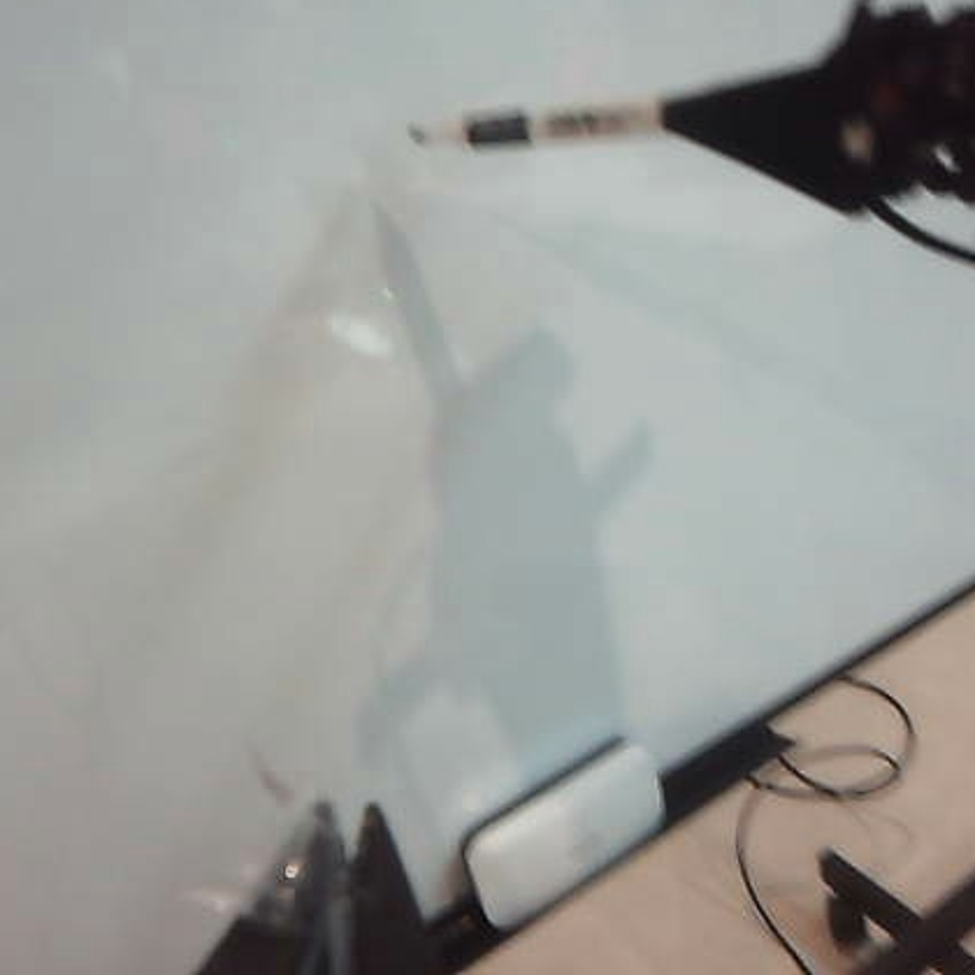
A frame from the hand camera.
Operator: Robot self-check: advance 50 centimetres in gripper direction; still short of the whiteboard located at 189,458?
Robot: No
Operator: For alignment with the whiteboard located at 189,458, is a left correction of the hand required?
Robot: Yes
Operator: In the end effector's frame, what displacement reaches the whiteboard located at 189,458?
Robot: Left by 10.9 centimetres, down by 16.4 centimetres, forward by 33.9 centimetres
